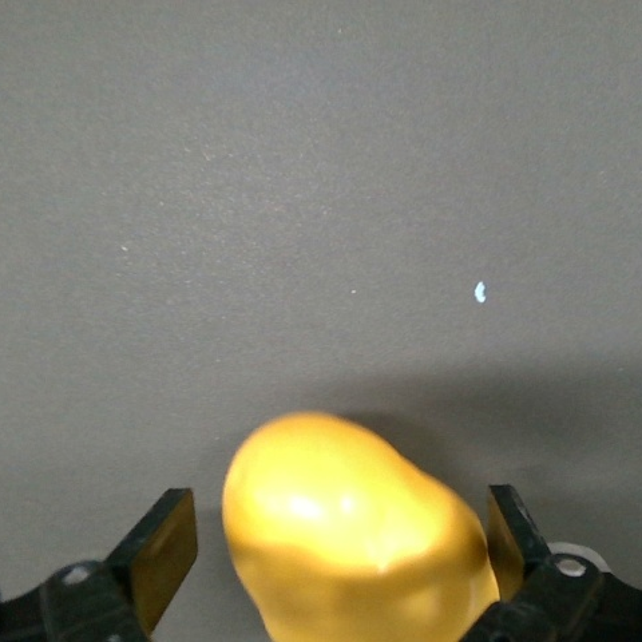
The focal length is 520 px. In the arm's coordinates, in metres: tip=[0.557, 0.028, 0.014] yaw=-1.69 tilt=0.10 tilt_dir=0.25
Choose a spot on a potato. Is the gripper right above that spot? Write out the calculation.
Potato: pixel (352, 528)
Where the gripper would land: (343, 522)
Gap right in the image ≈ 0.006 m
Gap up in the image ≈ 0.010 m
Image right, in the arm's axes = (cos(yaw), sin(yaw)) = (cos(-1.69), sin(-1.69)) = (-0.119, -0.993)
Image up, in the arm's axes = (-sin(yaw), cos(yaw)) = (0.993, -0.119)
Move = gap right * image right + gap up * image up = 0.006 * (-0.119, -0.993) + 0.010 * (0.993, -0.119) = (0.009, -0.007) m
Target = tip + move = (0.557, 0.028) + (0.009, -0.007) = (0.566, 0.021) m
Length of the move = sqrt(0.009^2 + (-0.007)^2) = 0.011 m
Lined up (within 0.02 m)? 0.011 < 0.02, so yes
